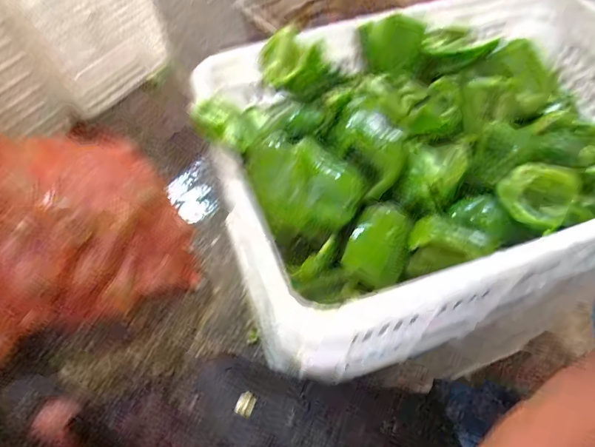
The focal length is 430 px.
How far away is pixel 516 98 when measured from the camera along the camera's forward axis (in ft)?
1.633

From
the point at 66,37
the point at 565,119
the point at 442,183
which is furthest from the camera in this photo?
the point at 66,37

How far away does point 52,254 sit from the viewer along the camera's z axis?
2.564 ft

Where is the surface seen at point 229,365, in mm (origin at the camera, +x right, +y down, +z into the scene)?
(-141, 296, 895)

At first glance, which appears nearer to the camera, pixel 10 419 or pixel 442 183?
pixel 442 183

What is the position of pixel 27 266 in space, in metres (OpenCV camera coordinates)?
(-0.480, 0.077, 0.766)

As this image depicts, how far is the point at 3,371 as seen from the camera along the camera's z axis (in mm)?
775

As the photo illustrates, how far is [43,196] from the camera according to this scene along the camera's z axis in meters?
0.741

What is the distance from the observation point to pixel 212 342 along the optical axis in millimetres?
894

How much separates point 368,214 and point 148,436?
27.79 inches

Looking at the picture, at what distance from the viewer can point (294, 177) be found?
39.0 cm

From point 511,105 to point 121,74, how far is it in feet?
3.695

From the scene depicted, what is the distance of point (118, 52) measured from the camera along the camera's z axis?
48.73 inches

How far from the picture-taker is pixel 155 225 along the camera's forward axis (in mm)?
880

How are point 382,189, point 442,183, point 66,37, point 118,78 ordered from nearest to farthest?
point 382,189 < point 442,183 < point 66,37 < point 118,78

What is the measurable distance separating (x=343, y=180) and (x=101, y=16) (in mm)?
1089

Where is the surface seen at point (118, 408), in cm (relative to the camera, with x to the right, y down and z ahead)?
(-34.8, 36.1, 84.0)

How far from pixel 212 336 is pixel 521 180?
67.9cm

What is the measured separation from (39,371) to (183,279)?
1.005 feet

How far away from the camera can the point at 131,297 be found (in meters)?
0.868

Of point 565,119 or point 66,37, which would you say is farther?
point 66,37

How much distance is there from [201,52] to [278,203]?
4.344ft
